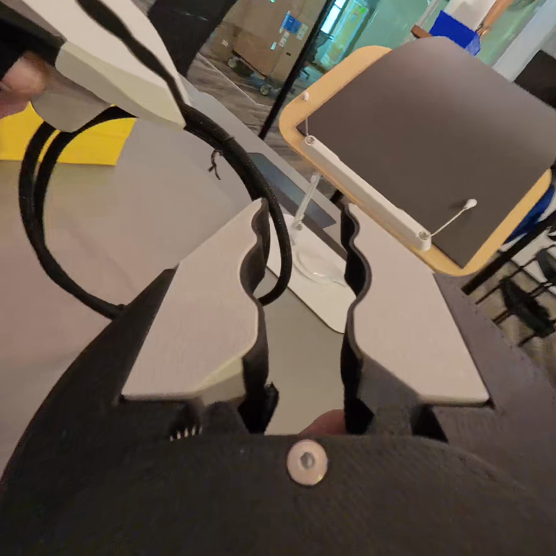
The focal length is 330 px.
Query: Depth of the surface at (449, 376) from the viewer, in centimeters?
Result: The depth is 6.7 centimeters.
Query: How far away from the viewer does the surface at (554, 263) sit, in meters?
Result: I'd estimate 1.712 meters.
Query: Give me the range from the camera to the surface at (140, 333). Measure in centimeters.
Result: 8.0 centimeters or so.
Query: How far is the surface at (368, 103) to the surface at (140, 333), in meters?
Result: 0.471 meters
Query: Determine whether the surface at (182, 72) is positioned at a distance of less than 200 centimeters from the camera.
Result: yes
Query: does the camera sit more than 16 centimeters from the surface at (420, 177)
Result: yes
